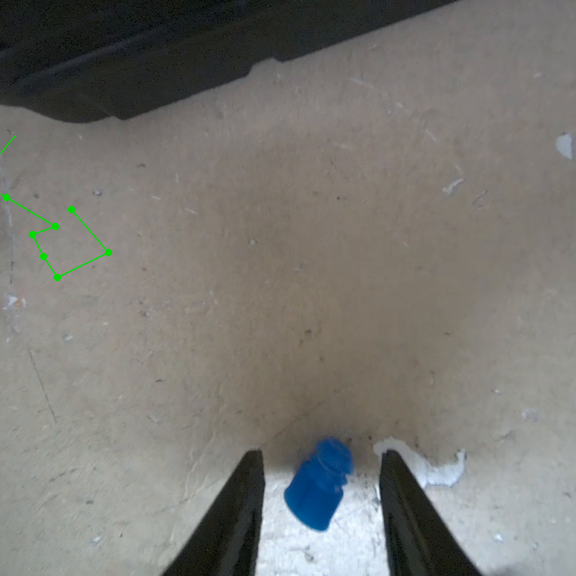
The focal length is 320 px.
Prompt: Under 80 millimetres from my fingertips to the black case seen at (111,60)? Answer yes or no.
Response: no

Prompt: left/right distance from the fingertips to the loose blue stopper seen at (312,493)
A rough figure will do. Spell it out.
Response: left three millimetres

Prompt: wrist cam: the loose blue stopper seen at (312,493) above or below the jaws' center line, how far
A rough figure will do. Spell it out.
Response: down seven millimetres

